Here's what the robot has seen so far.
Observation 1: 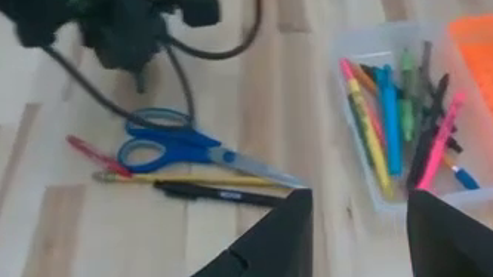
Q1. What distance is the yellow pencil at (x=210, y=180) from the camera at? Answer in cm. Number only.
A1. 45.9

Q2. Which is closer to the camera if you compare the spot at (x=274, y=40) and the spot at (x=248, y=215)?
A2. spot at (x=248, y=215)

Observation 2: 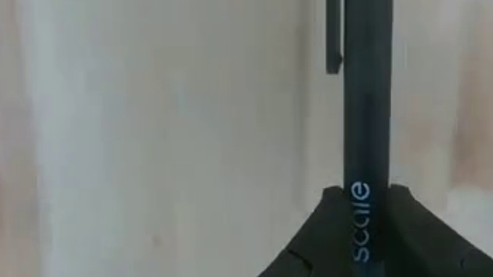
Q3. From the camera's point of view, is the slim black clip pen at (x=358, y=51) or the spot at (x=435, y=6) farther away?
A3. spot at (x=435, y=6)

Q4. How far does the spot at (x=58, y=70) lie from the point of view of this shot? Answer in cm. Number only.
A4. 16.4

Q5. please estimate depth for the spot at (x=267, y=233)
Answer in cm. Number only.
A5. 15.6

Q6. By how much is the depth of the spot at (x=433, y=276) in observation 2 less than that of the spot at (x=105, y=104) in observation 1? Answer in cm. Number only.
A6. 44.4

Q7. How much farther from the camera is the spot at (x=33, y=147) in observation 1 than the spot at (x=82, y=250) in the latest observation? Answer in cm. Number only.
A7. 32.6

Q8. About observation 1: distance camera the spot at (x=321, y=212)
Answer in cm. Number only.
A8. 43.3

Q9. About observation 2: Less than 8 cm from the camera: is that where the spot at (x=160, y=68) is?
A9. no

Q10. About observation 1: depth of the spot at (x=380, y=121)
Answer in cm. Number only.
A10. 47.4

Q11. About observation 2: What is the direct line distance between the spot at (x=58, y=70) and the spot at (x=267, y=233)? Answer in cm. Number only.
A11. 8.5

